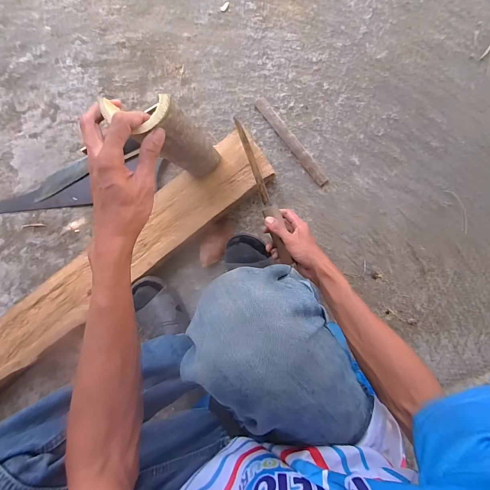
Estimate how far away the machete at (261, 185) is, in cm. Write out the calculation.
Opposite edges: (239, 121), (289, 265)
Actual span ≈ 29.1 cm
Span in the image = √((289 − 239)² + (265 − 121)²) = 152 px
Focal length ≈ 300 px
Depth = focal length × actual span ÷ span in the image = 300 × 29.1 ÷ 152 = 57.4 cm
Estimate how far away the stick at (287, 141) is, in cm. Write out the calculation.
Opposite edges: (256, 98), (325, 184)
Actual span ≈ 23.8 cm
Span in the image = √((325 − 256)² + (184 − 98)²) = 110 px
Depth = focal length × actual span ÷ span in the image = 300 × 23.8 ÷ 110 = 64.9 cm
